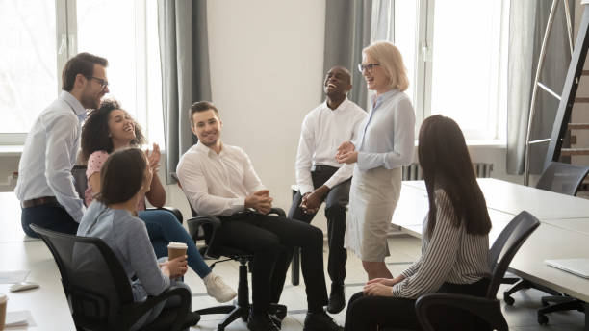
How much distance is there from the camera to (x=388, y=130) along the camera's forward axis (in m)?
3.35

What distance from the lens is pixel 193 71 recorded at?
5031 mm

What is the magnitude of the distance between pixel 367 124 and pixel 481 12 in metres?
3.05

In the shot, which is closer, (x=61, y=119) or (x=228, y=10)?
(x=61, y=119)

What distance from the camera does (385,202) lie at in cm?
333

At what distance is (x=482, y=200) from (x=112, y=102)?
1.97m

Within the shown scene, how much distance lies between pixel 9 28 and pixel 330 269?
2843 mm

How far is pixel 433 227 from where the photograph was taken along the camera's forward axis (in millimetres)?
2338

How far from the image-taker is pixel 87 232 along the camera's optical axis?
7.86 ft

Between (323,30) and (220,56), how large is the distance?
2.76 ft

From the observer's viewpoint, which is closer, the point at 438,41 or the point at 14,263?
the point at 14,263

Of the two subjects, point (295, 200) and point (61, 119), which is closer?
point (61, 119)

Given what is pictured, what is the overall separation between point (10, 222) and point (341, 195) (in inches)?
70.4

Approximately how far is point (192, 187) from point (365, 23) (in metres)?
2.29

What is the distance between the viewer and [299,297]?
421 cm

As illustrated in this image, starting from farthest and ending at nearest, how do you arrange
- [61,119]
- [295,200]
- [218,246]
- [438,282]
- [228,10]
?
[228,10] > [295,200] > [218,246] > [61,119] > [438,282]

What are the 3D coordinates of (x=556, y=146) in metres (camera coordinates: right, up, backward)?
(1.97, 0.14, -5.23)

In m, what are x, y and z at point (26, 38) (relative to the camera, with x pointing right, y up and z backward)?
(-1.90, 0.90, -4.92)

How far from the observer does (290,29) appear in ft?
17.5

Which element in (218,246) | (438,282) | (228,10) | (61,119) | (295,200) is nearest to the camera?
(438,282)

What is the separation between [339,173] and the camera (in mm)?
4148

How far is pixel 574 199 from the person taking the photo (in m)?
3.77

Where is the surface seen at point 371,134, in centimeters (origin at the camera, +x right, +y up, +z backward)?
(37, 15, -339)
